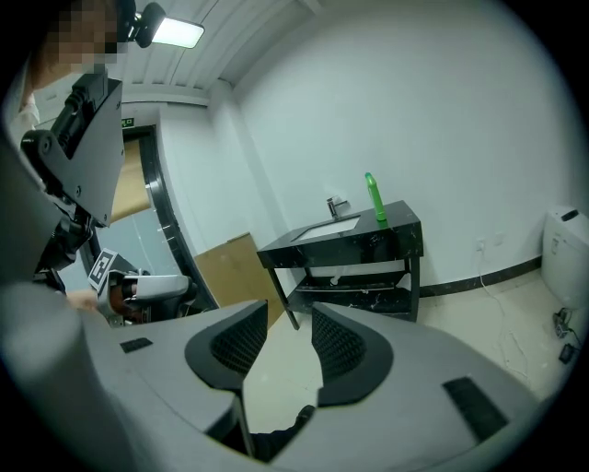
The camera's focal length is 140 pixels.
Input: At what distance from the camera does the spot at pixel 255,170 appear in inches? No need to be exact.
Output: Roughly 47 in.
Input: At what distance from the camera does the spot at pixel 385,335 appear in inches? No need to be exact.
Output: Roughly 2 in.
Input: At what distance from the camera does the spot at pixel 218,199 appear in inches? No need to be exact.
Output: Roughly 48 in.
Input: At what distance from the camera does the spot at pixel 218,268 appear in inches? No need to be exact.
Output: Roughly 42 in.
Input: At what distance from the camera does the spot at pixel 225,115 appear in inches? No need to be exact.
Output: Roughly 43 in.
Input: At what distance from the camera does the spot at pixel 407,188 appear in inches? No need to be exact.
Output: Roughly 29 in.
